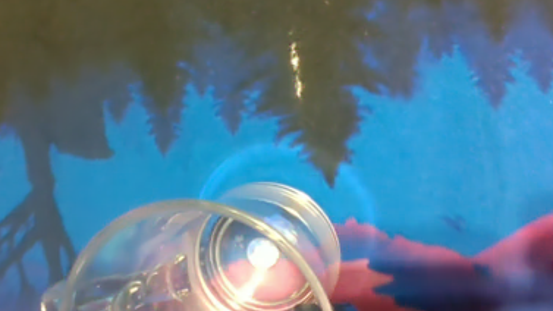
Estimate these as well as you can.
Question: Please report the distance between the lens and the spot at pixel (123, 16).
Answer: approximately 35.3 cm

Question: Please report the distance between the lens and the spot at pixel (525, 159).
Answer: approximately 34.2 cm

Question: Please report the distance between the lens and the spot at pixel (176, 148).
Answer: approximately 35.2 cm

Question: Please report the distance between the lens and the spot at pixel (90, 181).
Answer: approximately 35.4 cm

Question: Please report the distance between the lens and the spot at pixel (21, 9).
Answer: approximately 35.5 cm

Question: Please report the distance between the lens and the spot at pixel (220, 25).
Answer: approximately 35.0 cm

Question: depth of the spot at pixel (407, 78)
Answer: approximately 34.6 cm

